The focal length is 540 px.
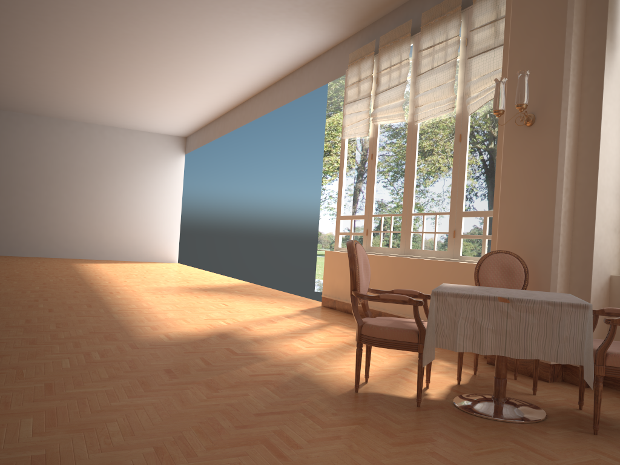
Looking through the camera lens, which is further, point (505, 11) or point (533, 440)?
point (505, 11)

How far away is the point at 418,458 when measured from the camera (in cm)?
230

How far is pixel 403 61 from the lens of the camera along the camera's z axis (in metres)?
6.48

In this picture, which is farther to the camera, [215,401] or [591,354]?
[215,401]

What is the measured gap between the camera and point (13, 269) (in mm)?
10664

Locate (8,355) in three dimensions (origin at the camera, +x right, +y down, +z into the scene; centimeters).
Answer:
(-203, 79, 362)

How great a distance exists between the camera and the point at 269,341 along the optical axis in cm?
476

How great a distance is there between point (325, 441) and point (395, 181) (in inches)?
180

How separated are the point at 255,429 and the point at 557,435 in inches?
60.1

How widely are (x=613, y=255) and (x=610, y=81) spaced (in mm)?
1238

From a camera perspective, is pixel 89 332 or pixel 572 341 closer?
pixel 572 341

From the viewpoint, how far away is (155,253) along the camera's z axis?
658 inches

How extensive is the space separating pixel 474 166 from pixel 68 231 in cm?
1340

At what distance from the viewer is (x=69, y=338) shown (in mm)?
4301

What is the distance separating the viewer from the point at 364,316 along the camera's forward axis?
22.0 ft

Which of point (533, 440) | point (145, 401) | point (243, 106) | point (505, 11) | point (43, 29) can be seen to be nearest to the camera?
point (533, 440)

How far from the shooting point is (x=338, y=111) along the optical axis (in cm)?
1397

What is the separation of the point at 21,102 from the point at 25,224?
11.3ft

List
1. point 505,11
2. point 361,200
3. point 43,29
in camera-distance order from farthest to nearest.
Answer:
point 43,29, point 361,200, point 505,11

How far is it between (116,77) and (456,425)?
1032cm

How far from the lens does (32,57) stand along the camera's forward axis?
32.8 feet

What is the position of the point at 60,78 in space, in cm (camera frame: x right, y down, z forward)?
(-521, -336, 1124)

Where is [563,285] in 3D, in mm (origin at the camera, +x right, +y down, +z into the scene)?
(1849, 338, 3908)
